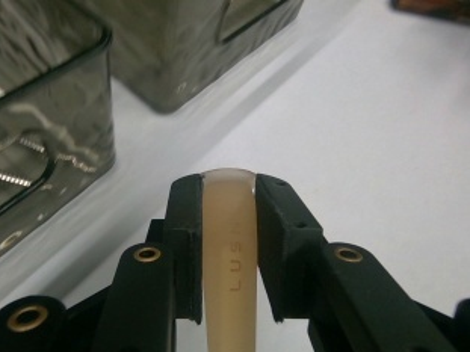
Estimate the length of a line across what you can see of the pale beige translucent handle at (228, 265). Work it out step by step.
Real size ~ 1.3 cm
Edges: (203, 265), (256, 265)
Apparent size = 256 - 203 = 53 px
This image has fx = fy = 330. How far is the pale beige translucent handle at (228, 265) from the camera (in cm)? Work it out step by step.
Distance = focal length * real size / apparent size = 330 * 1.3 / 53 = 8.1 cm
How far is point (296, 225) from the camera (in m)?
0.07
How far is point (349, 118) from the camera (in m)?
0.21
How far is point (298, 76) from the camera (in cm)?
22.3
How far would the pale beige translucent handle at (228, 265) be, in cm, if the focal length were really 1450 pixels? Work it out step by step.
Distance = focal length * real size / apparent size = 1450 * 1.3 / 53 = 35.6 cm
